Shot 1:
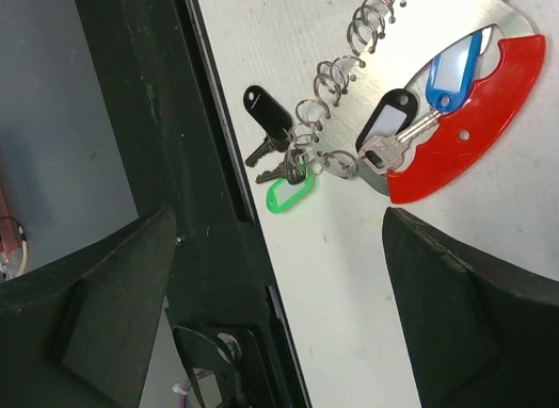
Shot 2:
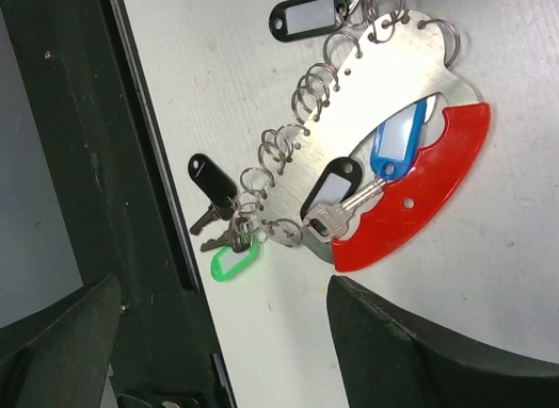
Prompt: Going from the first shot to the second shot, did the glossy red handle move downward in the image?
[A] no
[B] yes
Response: [B] yes

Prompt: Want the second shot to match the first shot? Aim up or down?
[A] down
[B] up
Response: [A] down

